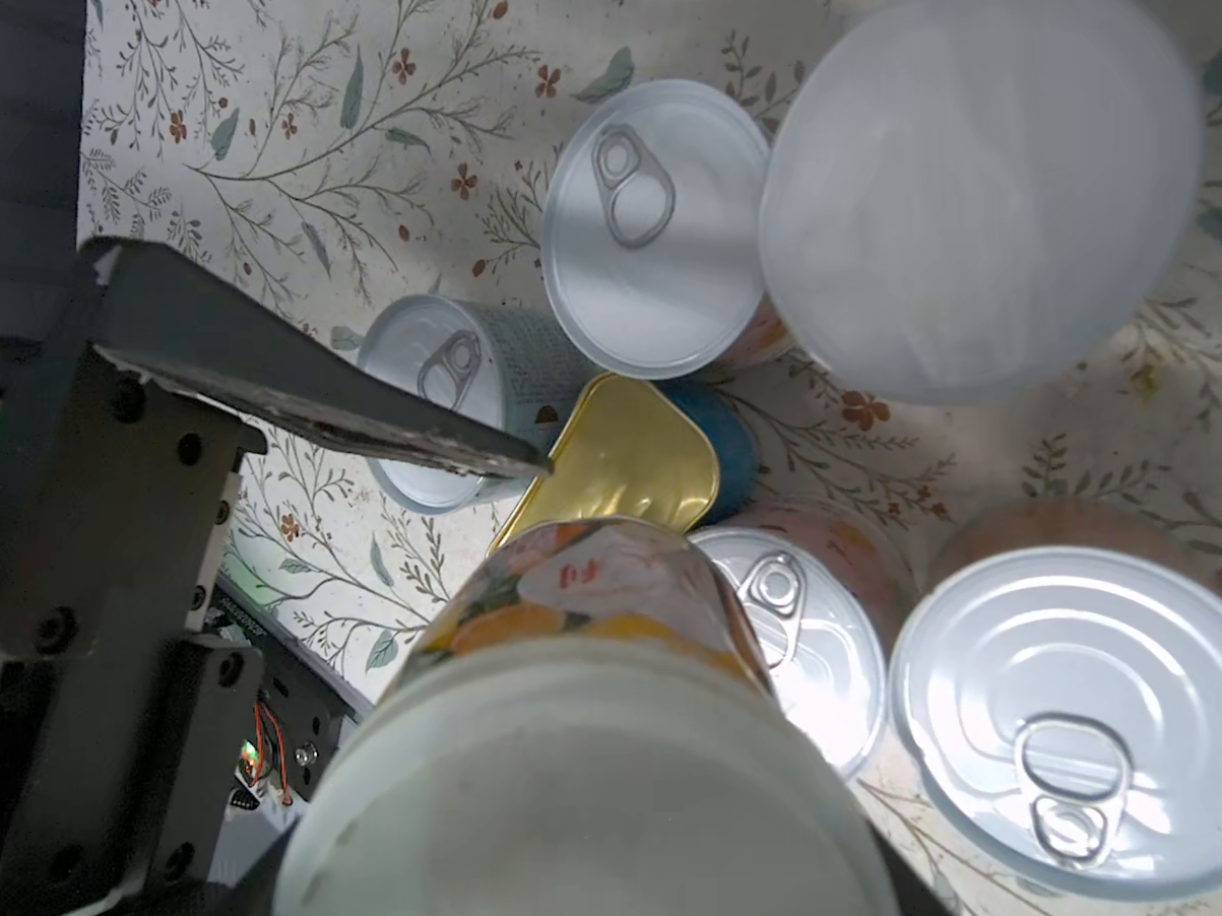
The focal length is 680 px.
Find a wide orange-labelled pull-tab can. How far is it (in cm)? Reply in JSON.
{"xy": [1104, 723], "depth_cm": 14.8}
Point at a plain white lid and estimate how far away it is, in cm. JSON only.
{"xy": [983, 175], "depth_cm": 12.7}
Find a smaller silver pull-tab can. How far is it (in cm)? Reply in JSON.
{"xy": [655, 219], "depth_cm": 19.2}
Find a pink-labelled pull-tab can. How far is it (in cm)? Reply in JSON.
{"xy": [796, 653], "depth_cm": 18.4}
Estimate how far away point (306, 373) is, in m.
0.121
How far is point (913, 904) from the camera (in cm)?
7.6
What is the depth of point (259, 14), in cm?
36.4
